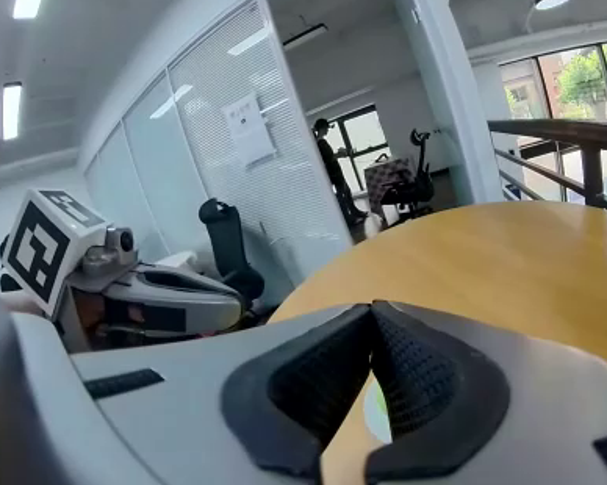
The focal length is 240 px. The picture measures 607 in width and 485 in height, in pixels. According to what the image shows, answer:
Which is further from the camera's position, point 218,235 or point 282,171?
point 218,235

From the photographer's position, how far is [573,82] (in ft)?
6.290

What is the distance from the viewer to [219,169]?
1.886m

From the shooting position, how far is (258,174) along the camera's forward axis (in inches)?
68.00

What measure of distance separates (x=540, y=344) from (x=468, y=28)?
4799mm

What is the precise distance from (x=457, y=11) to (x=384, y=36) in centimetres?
140.7

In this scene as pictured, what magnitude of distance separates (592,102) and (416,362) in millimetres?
6467

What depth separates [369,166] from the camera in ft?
9.615

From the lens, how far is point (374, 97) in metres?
3.630

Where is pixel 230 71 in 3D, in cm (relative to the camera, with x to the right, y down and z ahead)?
(-60.9, -118.8, 148.1)

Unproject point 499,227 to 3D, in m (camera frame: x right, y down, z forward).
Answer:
(0.562, -0.017, 0.536)

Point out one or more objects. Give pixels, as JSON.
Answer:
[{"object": "dish", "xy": [373, 409]}]

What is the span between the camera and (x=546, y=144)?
270.8 cm

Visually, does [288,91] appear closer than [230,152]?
Yes

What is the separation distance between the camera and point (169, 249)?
8.984ft

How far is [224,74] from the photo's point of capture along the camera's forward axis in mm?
1515

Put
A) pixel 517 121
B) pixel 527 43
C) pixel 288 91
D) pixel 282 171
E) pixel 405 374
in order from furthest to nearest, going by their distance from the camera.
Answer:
pixel 527 43 → pixel 282 171 → pixel 288 91 → pixel 517 121 → pixel 405 374

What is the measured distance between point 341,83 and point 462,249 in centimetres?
429.6
